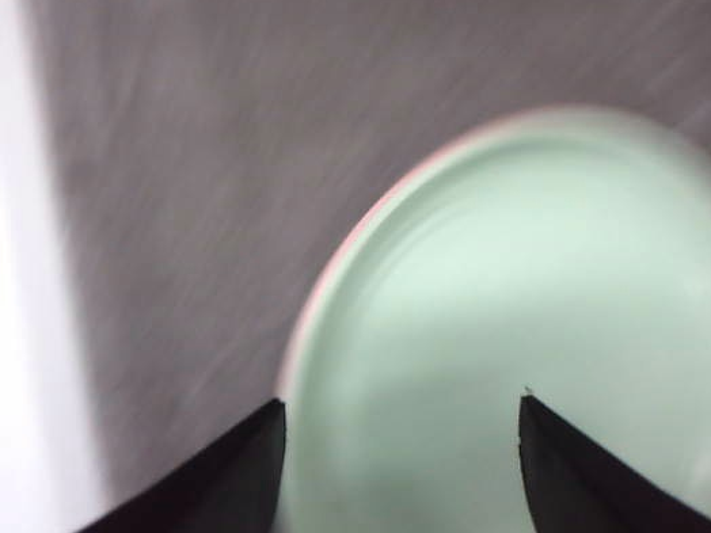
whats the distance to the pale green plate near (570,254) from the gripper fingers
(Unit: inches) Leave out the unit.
5.9
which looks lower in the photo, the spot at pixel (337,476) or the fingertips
the spot at pixel (337,476)
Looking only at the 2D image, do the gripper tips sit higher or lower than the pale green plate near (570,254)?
lower
